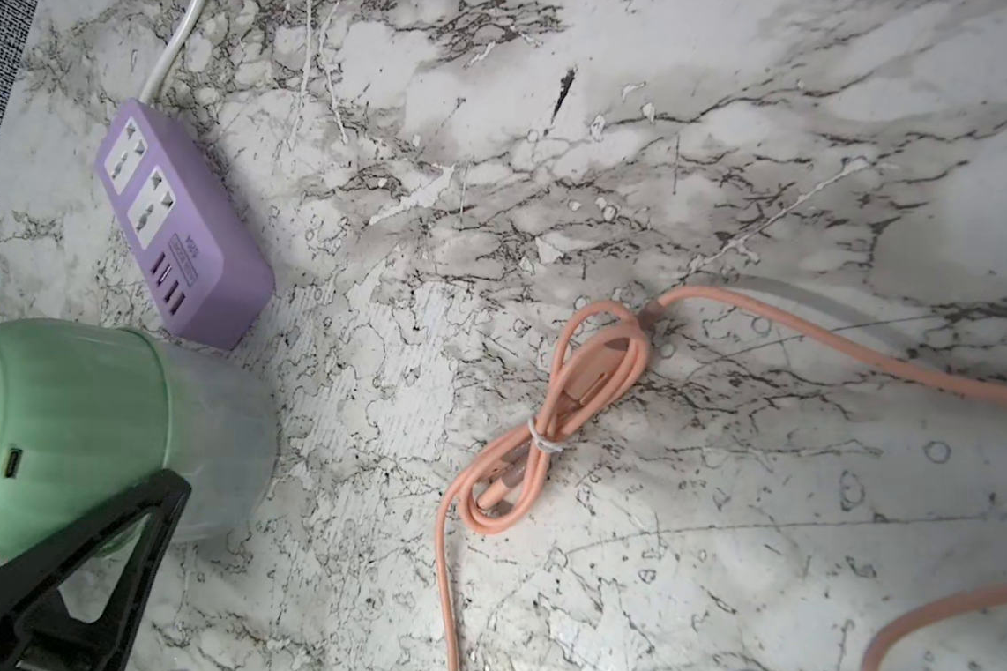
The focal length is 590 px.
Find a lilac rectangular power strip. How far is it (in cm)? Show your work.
Pixel: (208, 273)
Edges: (132, 251), (227, 196)
Size in the image = √((227 − 132)² + (251 − 196)²) = 110 px
True size ≈ 5.9 cm
Distance from the camera = focal length × true size / size in the image = 590 × 5.9 / 110 = 31.6 cm
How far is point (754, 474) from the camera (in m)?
0.179
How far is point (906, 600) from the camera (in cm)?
15.6
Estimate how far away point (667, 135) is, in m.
0.210
